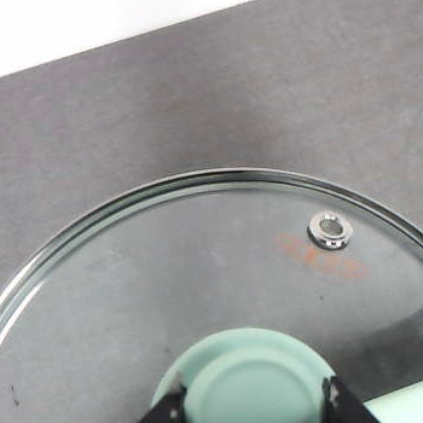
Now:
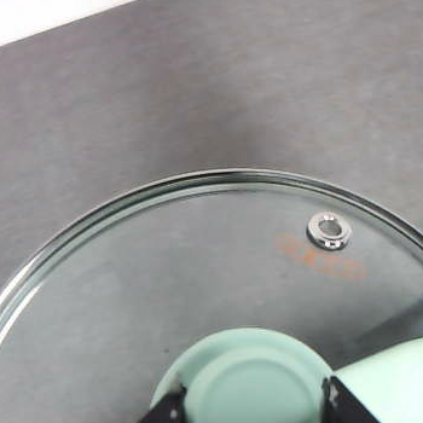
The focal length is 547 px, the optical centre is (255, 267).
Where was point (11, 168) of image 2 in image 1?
[54, 181]
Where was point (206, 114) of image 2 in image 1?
[246, 135]
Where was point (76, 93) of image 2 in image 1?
[120, 111]
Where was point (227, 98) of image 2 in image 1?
[268, 120]
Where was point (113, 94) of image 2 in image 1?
[155, 113]
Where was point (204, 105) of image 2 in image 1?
[245, 127]
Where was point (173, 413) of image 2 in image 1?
on the gripper
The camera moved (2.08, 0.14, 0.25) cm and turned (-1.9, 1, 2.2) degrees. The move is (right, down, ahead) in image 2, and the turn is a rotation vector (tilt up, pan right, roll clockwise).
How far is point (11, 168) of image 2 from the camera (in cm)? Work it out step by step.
Match in image 1: (54, 181)
Lens distortion: small
With the camera's turn undone = (54, 181) rotated by (1.9, -1, -2.2) degrees = (38, 170)
Disparity in x = 38 - 11 = 27 px
Pixels from centre = 38 - 255 = -217 px
Depth = (focal length * move right - pixels from centre * move ahead) / disparity = (547 * 2.08 - (-217) * 0.25) / 27 = (1137.76 - (-54.25)) / 27 = 1192.01 / 27 = 44.1 cm
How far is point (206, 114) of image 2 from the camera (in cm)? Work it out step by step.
Match in image 1: (246, 135)
Lens distortion: small
With the camera's turn undone = (246, 135) rotated by (1.9, -1, -2.2) degrees = (231, 116)
Disparity in x = 231 - 206 = 25 px
Pixels from centre = 231 - 255 = -24 px
Depth = (focal length * move right - pixels from centre * move ahead) / disparity = (547 * 2.08 - (-24) * 0.25) / 25 = (1137.76 - (-6)) / 25 = 1143.76 / 25 = 45.8 cm
